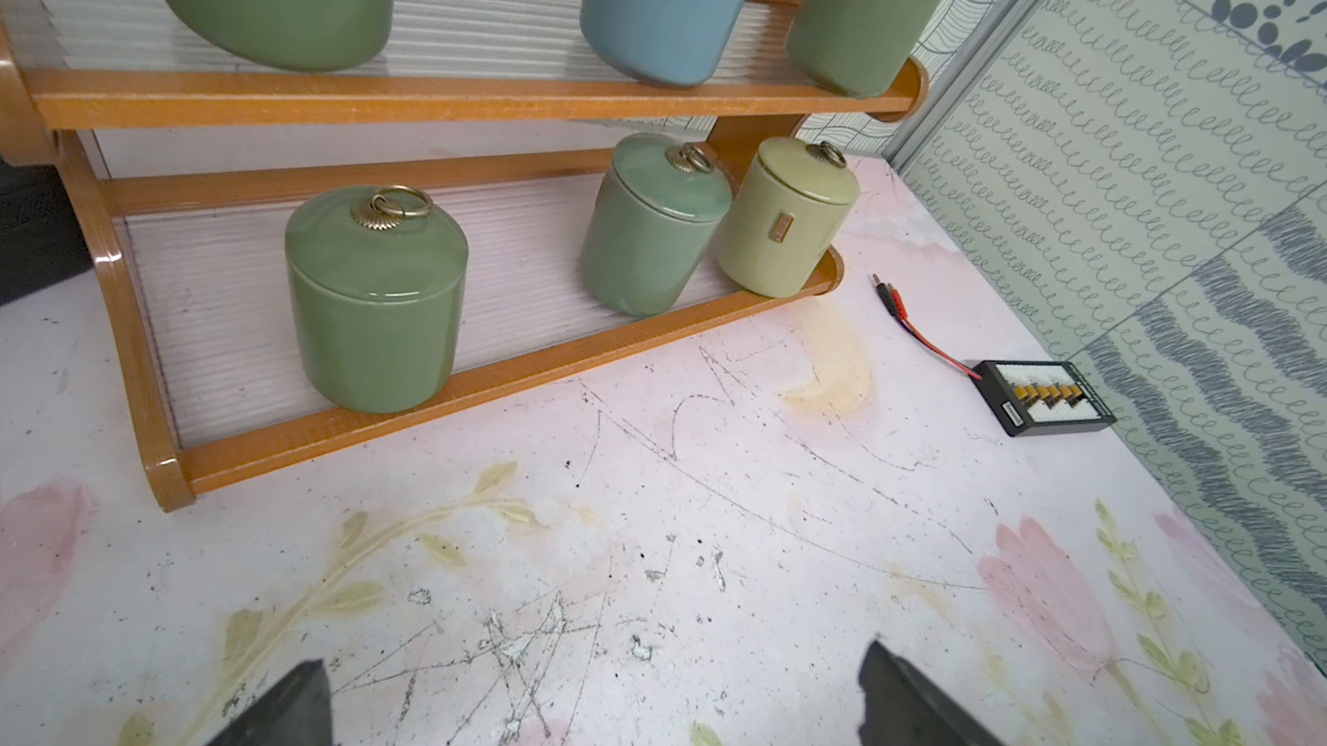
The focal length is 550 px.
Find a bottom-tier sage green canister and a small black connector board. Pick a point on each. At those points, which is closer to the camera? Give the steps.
Bottom-tier sage green canister: at (663, 201), depth ≈ 32.1 cm
Small black connector board: at (1039, 396), depth ≈ 50.3 cm
Comparison: 32.1 < 50.3
Answer: bottom-tier sage green canister
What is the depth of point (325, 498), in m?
0.267
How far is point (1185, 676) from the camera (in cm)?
39.2
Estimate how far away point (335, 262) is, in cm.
22.0
